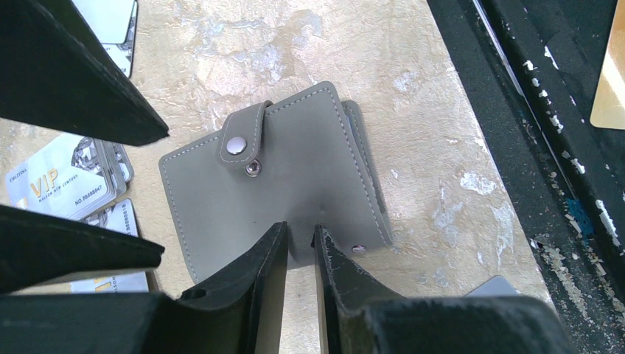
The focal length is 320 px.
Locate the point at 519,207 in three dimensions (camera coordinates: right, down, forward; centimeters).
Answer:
(9.7, 1.3, 15.1)

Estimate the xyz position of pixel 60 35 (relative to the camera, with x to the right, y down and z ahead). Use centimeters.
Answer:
(-5.8, -3.2, 7.0)

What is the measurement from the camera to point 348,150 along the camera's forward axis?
146mm

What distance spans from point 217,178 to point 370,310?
14.3cm

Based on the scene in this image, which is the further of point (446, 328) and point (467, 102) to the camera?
point (467, 102)

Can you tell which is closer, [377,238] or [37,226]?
[37,226]

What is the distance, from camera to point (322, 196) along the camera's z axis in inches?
5.87

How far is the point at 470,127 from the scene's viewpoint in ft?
0.469

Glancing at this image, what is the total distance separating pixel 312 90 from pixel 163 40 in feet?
0.401

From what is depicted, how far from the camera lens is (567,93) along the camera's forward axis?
12.9 cm

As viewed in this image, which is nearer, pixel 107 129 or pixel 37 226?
pixel 37 226

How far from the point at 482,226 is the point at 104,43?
0.262 metres

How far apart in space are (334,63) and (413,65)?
0.131 feet

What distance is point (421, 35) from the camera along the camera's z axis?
0.153m

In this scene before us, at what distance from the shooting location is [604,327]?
0.137 m

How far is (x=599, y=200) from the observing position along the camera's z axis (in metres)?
0.123

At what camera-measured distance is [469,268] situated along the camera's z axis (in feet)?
0.458

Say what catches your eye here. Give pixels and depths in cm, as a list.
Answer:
- black frame rail (538, 148): 14.9 cm
- grey card holder (280, 181): 15.4 cm
